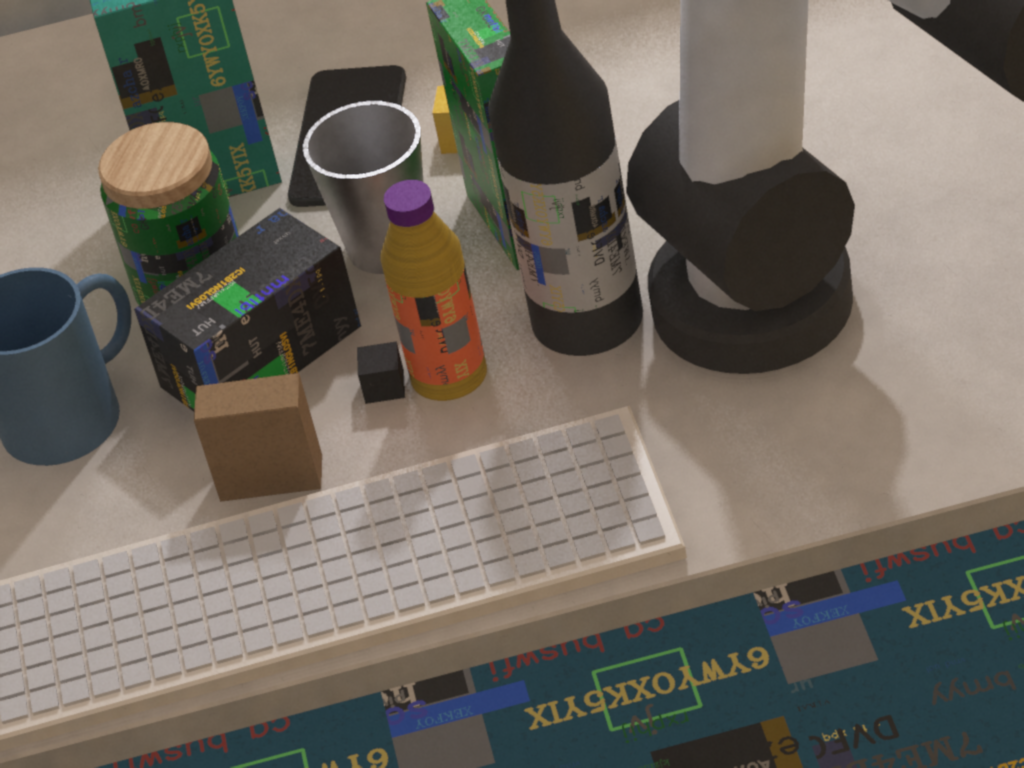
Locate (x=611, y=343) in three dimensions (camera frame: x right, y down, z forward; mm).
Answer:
(66, -27, 1839)

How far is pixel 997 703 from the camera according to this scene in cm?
266.7

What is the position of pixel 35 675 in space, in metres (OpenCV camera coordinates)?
(-0.289, 0.177, 1.691)

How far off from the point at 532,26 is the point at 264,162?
378 mm

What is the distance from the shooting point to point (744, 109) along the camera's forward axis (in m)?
1.693

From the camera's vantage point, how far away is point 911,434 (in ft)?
5.732

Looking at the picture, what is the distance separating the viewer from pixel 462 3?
185.1cm

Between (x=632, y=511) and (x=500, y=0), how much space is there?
57.0cm

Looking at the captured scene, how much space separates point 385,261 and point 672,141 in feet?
0.648

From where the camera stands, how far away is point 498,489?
1745 millimetres

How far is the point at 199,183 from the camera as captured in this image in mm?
1860

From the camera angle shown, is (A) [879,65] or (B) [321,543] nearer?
(B) [321,543]

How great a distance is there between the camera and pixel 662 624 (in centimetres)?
280.0

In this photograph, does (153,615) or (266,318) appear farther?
(266,318)

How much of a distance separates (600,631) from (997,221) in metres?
0.414

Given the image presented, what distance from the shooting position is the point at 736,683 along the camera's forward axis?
107.55 inches

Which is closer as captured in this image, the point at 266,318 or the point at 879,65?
the point at 266,318

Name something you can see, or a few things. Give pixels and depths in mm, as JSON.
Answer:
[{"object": "mug", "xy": [59, 371], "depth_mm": 1795}, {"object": "box", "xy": [258, 437], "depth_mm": 1756}]
